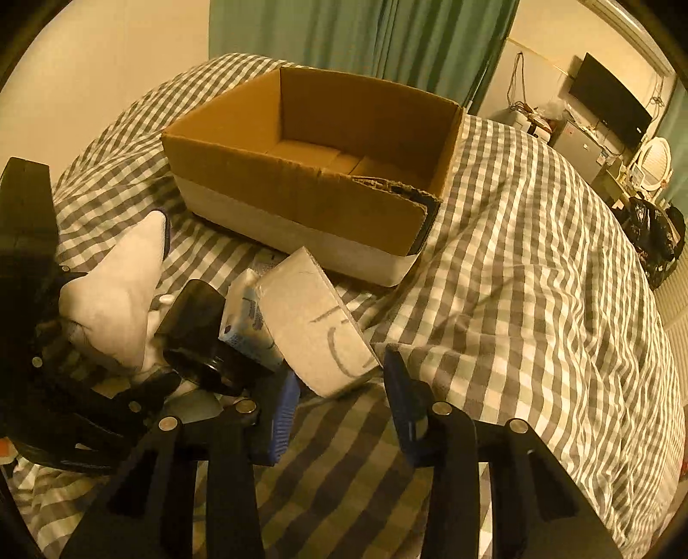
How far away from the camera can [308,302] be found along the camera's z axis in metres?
0.103

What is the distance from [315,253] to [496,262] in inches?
6.05

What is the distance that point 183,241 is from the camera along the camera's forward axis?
8.45 inches

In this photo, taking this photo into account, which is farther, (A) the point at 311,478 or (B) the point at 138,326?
(B) the point at 138,326

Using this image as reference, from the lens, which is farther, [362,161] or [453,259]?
[362,161]

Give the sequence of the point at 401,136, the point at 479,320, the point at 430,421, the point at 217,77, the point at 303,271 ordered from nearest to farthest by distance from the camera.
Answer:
1. the point at 430,421
2. the point at 303,271
3. the point at 479,320
4. the point at 401,136
5. the point at 217,77

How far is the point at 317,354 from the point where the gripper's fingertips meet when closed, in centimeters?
3.4

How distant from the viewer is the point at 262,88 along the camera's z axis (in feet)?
0.738

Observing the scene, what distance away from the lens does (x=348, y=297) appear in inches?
8.48

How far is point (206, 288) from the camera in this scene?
0.145 metres

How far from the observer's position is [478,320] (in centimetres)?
16.0

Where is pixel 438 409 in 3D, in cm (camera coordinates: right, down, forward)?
(3.0, 3.8, 7.4)

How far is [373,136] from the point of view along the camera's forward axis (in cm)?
27.8

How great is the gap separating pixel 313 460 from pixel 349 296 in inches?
5.54

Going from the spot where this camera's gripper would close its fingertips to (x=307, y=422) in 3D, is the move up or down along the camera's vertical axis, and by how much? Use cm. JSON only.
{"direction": "down", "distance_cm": 2.7}

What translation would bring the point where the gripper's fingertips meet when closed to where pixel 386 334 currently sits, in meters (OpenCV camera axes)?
(0.027, -0.005, 0.047)

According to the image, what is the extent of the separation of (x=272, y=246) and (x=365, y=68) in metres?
2.161

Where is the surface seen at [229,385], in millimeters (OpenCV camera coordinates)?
(-66, 56, 135)

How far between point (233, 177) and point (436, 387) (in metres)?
0.175

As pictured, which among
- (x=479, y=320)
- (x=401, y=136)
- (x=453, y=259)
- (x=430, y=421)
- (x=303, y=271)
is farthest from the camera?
(x=401, y=136)

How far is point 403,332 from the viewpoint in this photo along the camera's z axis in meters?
0.176

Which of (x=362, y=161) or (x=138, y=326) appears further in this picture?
(x=362, y=161)

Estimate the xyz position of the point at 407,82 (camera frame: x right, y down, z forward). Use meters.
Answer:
(0.510, -1.677, 1.626)

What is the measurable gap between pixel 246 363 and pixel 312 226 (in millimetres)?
93

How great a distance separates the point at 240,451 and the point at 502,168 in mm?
362

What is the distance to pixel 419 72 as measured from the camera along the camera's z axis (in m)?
1.516

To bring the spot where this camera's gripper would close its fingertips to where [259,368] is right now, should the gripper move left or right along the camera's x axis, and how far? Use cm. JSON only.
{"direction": "left", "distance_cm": 4.9}
